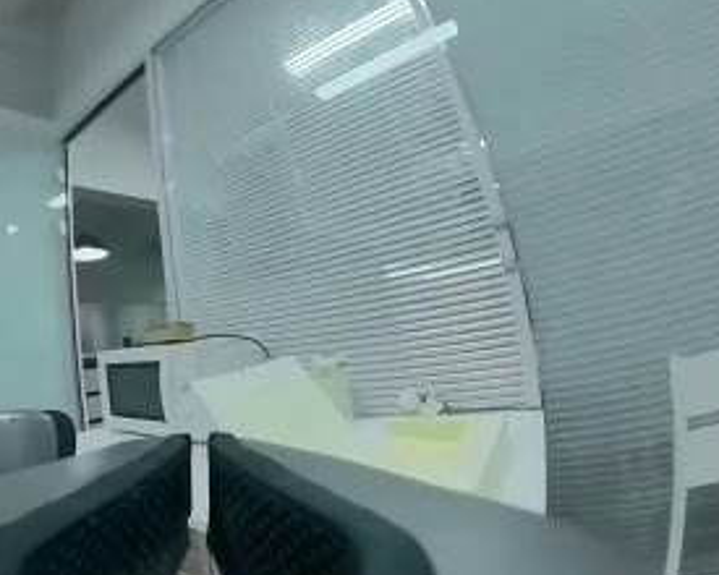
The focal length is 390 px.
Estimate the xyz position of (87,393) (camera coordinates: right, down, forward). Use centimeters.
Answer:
(-135.0, 60.7, 169.4)

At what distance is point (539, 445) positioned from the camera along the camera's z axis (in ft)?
2.260

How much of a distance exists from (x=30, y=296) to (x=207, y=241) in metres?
1.120

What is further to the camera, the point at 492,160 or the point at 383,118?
the point at 383,118

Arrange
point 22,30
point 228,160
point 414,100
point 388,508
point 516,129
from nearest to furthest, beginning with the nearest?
1. point 388,508
2. point 516,129
3. point 414,100
4. point 228,160
5. point 22,30

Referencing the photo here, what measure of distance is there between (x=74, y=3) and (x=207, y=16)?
4.862 feet

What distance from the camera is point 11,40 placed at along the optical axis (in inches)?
59.05

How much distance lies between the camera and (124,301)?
1.830 metres

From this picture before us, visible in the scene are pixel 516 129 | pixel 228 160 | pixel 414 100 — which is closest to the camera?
pixel 516 129

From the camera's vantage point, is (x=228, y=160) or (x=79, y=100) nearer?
(x=228, y=160)

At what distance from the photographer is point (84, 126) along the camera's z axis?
172.6 centimetres

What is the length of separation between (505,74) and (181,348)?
3.421ft

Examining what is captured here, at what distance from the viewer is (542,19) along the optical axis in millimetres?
879

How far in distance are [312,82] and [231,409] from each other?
0.999m

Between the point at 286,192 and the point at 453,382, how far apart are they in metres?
0.716

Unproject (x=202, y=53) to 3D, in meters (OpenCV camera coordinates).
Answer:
(-0.581, -0.959, 1.338)

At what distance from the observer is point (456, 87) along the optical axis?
973mm

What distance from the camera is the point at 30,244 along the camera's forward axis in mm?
1532

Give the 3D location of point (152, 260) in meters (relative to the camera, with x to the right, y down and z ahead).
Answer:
(-0.991, -0.120, 1.733)

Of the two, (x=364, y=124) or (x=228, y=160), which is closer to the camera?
(x=364, y=124)

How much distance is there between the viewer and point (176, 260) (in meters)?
1.381

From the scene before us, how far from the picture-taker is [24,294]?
1477mm

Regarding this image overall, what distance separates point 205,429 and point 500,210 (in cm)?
84.9
